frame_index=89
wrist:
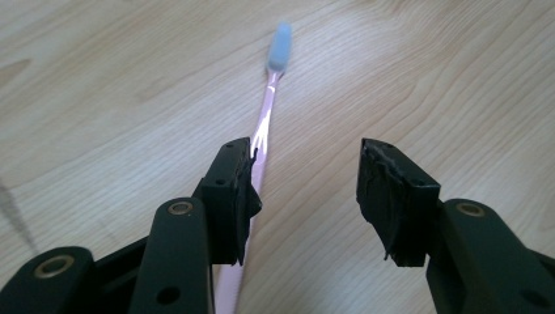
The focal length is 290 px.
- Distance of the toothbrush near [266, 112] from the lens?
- 6.8 inches
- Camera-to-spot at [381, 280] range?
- 6.8 inches
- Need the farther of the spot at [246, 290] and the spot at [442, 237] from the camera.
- the spot at [246, 290]
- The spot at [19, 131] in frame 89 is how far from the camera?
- 6.1 inches
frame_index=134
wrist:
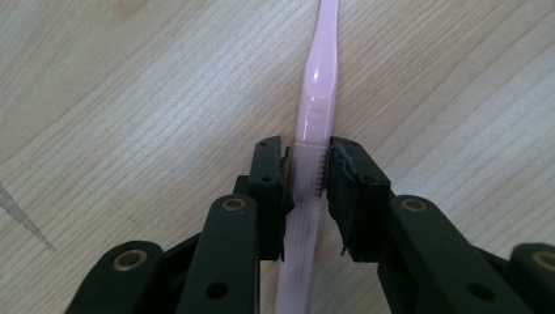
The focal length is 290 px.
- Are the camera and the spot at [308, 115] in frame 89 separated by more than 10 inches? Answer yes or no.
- no
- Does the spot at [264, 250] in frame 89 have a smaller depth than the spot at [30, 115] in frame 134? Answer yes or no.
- no
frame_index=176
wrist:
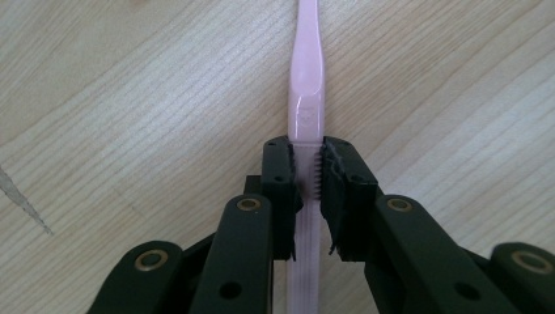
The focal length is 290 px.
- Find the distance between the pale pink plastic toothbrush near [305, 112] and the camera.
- 3.5 inches
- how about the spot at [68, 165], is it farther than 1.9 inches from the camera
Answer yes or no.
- yes
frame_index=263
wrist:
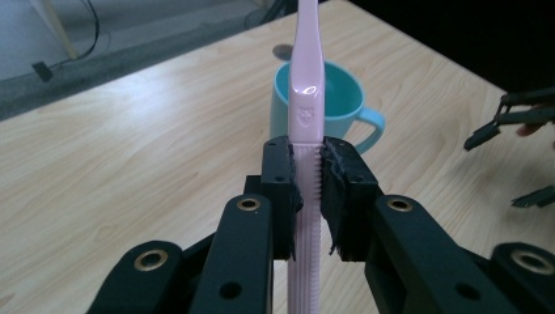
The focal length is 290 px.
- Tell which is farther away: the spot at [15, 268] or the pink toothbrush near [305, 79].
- the spot at [15, 268]
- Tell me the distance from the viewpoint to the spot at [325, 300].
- 9.9 inches
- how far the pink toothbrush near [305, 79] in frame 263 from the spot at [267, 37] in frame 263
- 17.4 inches
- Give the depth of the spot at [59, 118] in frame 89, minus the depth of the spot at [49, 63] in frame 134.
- 2.1 inches
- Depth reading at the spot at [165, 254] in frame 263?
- 2.4 inches
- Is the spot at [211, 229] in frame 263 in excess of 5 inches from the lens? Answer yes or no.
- yes
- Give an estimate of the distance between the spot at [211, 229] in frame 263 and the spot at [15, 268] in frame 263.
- 6.2 inches
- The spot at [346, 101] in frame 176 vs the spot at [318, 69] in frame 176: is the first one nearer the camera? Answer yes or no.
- no
